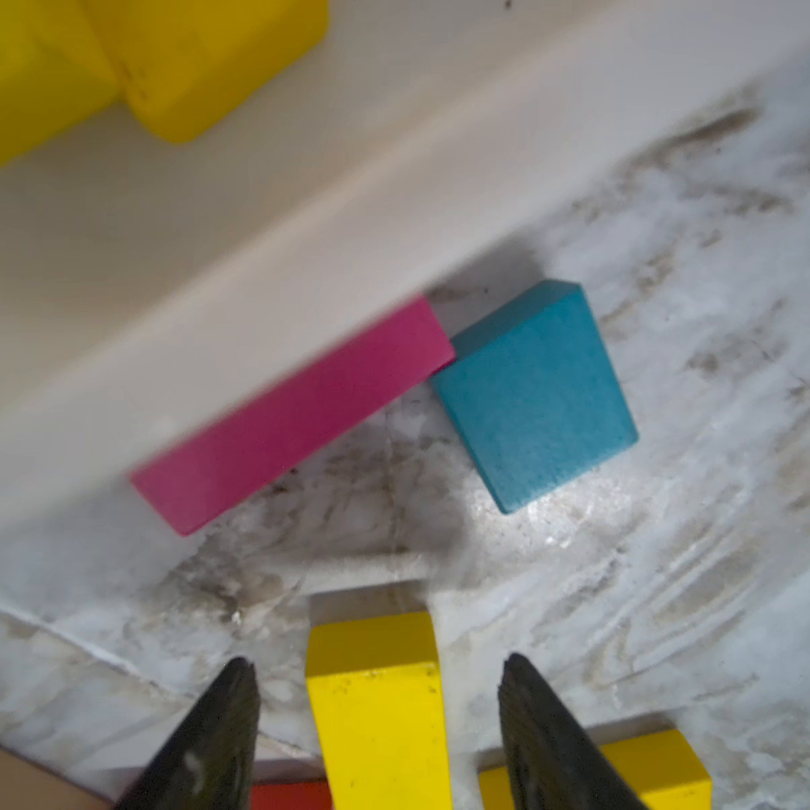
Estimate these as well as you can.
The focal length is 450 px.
Put a dot at the midpoint of the pink block at (x=246, y=448) and the teal block at (x=530, y=392): is the pink block at (x=246, y=448) to the dot's left or right? Answer: left
If you trim the photo inward from its right edge, which gets cut off first, the pink block at (x=246, y=448) or the teal block at (x=530, y=392)? Answer: the teal block
